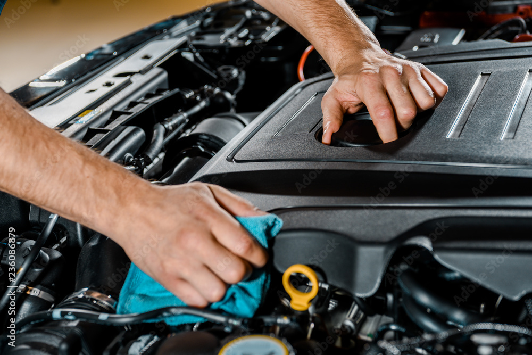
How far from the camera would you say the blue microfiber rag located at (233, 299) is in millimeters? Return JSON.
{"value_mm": 474}
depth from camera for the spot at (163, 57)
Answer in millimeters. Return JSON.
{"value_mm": 874}
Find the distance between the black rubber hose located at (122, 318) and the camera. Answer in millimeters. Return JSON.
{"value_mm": 473}
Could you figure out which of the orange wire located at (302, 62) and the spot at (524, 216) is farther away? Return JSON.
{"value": "orange wire located at (302, 62)"}
